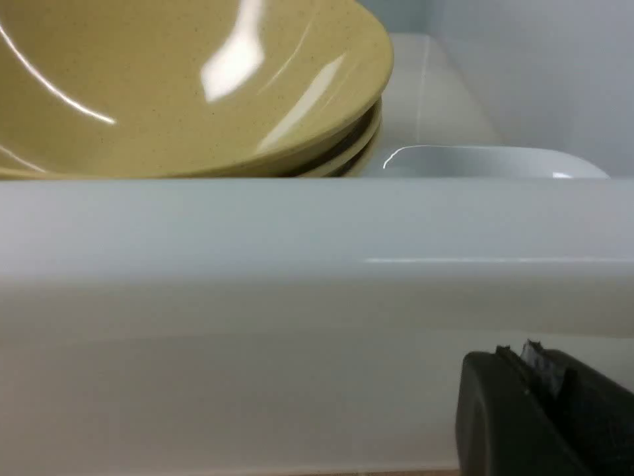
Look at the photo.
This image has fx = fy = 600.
In the depth comparison of pixel (x=6, y=123) and pixel (x=163, y=289), the closer one is pixel (x=163, y=289).
In the depth comparison of pixel (x=383, y=131) and pixel (x=539, y=388), the closer one is pixel (x=539, y=388).
In the depth comparison of pixel (x=53, y=346) and pixel (x=555, y=437), the closer one is pixel (x=555, y=437).
The camera is separated from pixel (x=166, y=259) by 10.9 cm.
